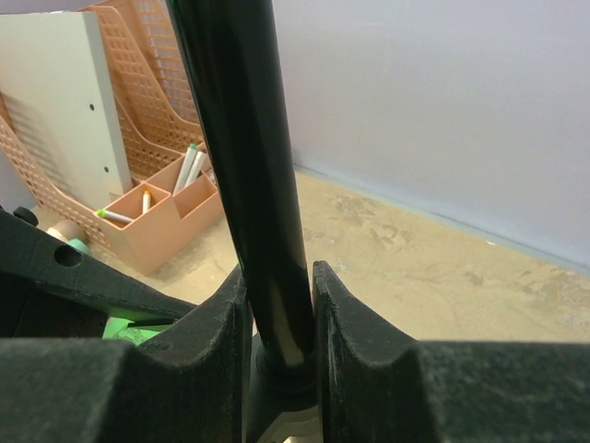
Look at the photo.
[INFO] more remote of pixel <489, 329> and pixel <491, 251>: pixel <491, 251>
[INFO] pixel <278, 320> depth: 0.111 m
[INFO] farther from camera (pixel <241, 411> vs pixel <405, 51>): pixel <405, 51>
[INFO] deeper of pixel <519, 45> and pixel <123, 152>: pixel <123, 152>
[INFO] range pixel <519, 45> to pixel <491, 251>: 0.237 m
